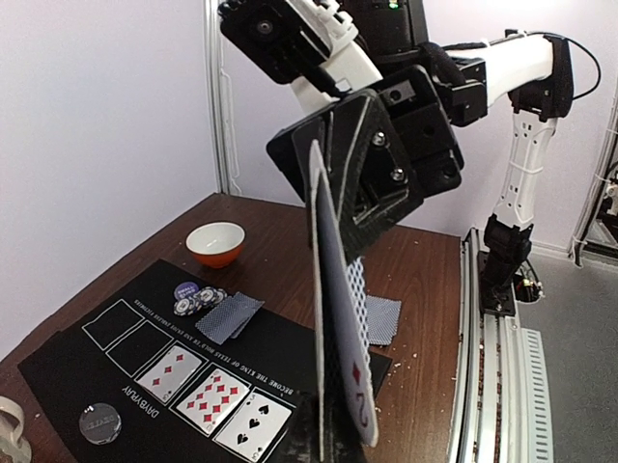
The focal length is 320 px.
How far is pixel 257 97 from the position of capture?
0.82m

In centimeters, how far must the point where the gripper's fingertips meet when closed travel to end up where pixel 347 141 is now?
10.3

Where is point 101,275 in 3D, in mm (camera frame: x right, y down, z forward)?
(-464, 73, 588)

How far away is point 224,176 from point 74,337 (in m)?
0.66

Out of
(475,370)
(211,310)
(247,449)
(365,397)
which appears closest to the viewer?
(365,397)

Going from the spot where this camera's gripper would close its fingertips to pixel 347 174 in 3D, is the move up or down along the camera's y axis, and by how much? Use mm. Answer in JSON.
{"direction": "up", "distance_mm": 79}

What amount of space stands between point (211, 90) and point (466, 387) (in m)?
0.92

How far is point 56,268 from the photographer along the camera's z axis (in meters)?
0.49

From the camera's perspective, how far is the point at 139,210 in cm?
68.3

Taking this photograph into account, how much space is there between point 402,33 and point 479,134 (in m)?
0.56

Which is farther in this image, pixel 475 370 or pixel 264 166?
pixel 264 166

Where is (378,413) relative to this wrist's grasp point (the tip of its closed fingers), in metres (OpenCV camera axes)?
(0.074, 0.166, 0.275)

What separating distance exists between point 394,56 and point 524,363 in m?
0.47

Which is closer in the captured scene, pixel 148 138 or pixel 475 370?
pixel 475 370

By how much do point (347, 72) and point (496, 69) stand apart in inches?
8.05

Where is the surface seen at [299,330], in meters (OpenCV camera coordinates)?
(-0.029, 0.136, 0.484)

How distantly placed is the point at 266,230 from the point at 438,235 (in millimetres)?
411

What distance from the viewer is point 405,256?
2.199ft

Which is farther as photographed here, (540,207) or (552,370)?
(540,207)

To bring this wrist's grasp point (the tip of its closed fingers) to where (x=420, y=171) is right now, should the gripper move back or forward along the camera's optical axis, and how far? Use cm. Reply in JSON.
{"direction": "forward", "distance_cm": 7.1}

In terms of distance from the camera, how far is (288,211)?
0.83 metres

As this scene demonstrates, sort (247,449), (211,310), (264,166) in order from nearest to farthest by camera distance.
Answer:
(247,449) < (211,310) < (264,166)

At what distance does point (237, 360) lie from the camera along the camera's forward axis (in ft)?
1.42

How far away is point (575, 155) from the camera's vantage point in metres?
0.57

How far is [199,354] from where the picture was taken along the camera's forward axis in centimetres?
43.9

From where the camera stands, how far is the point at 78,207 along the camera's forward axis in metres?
0.52

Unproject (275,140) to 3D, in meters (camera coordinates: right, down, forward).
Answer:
(-0.024, -0.057, 0.176)
